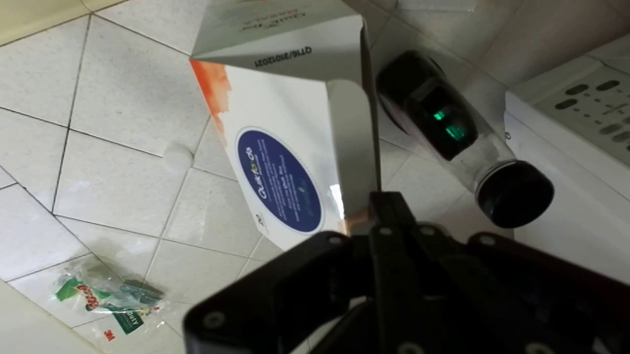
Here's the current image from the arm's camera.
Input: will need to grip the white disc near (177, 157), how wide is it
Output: 29 millimeters
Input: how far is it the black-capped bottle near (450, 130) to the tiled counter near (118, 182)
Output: 321 millimeters
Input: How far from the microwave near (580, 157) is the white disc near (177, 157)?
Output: 360 millimeters
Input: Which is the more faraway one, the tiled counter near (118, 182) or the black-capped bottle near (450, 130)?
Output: The tiled counter
